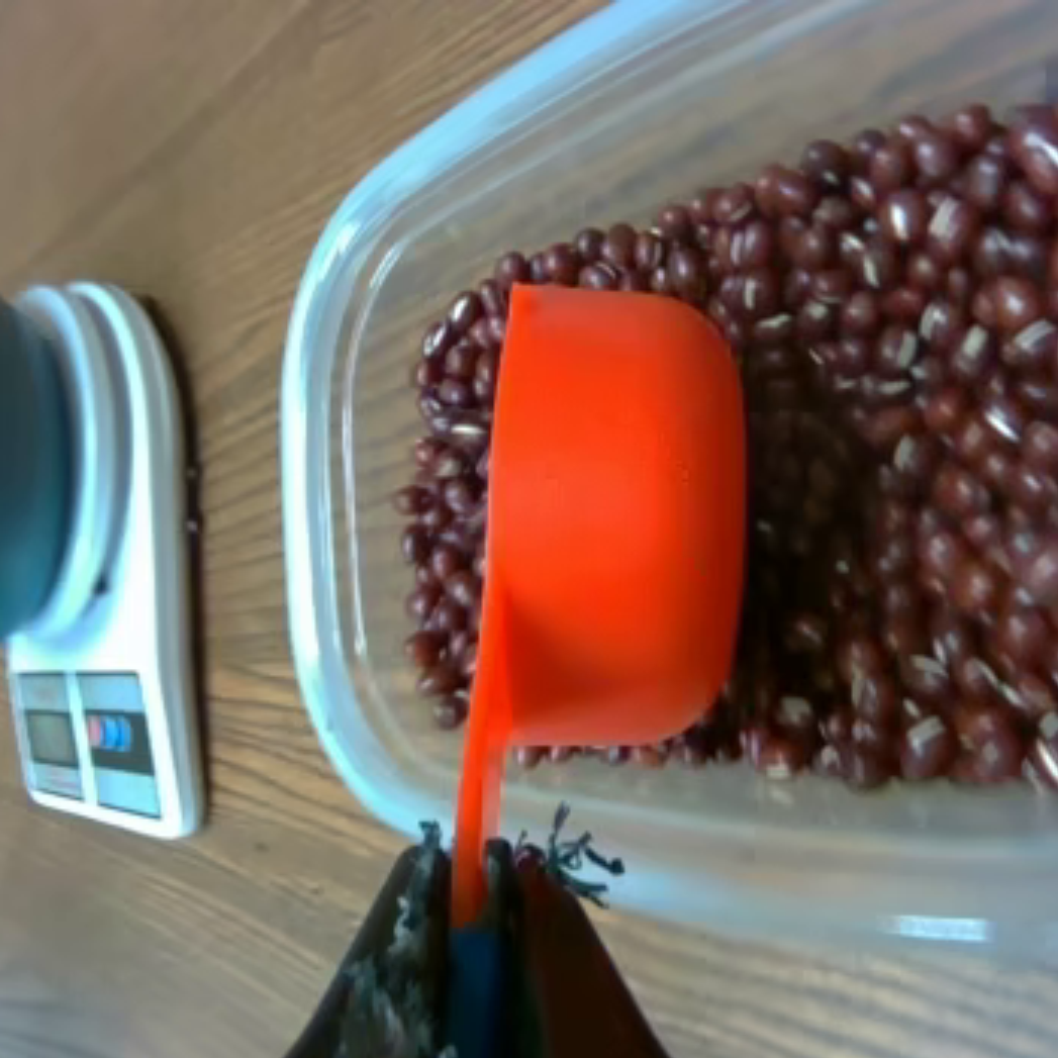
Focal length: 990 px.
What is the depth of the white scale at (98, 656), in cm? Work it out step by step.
Actual span ≈ 21.3 cm
Edge pixels: (82, 283), (109, 821)
Apparent span = √((109 − 82)² + (821 − 283)²) = 539 px
Distance = focal length × actual span / apparent span = 990 × 21.3 / 539 = 39.1 cm
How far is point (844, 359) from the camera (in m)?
0.14
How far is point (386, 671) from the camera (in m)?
0.18
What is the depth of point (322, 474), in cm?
18.4
